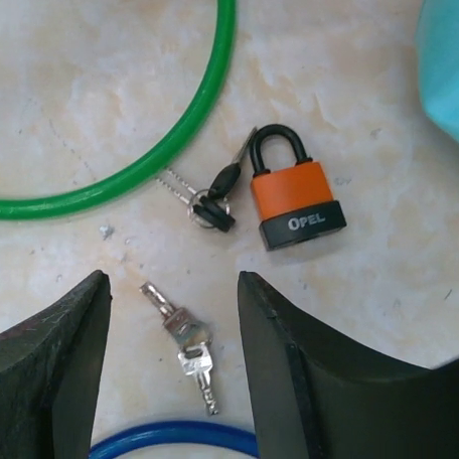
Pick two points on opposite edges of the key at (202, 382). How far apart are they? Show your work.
Real span ~ 4.0 cm
Opposite edges: (191, 346), (213, 414)
Span in the image = sqrt((213 - 191)**2 + (414 - 346)**2) = 71 px
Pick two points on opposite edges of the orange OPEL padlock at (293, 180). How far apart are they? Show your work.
Real span ~ 4.2 cm
Opposite edges: (252, 194), (322, 171)
Span in the image = sqrt((322 - 252)**2 + (194 - 171)**2) = 74 px
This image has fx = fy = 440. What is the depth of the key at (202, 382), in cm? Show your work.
Depth = focal length * real span / span in the image = 440 * 4.0 / 71 = 24.8 cm
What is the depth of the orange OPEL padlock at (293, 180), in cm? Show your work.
Depth = focal length * real span / span in the image = 440 * 4.2 / 74 = 25.0 cm
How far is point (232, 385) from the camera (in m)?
0.250
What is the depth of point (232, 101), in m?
0.273
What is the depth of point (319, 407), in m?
0.065
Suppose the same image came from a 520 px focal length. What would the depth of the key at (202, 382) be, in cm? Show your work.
Depth = focal length * real span / span in the image = 520 * 4.0 / 71 = 29.3 cm
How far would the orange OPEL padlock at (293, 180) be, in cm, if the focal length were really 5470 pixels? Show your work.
Depth = focal length * real span / span in the image = 5470 * 4.2 / 74 = 310.5 cm
